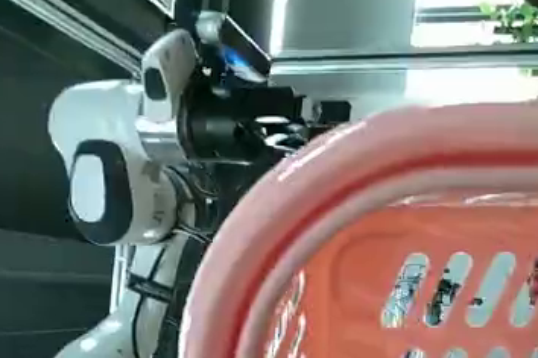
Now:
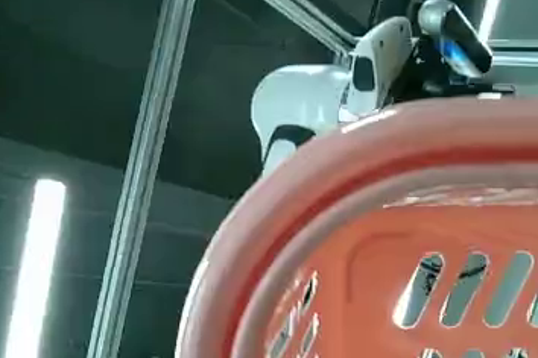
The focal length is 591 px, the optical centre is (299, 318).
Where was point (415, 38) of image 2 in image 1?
[197, 48]
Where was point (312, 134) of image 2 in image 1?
[117, 146]
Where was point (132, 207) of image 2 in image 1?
out of view
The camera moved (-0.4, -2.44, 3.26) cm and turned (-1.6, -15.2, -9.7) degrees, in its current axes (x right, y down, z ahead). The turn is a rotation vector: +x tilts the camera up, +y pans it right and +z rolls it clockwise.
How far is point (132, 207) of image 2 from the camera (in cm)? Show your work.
Same point in image 1: out of view, so can't triangulate
Estimated depth ≈ 109.1 cm
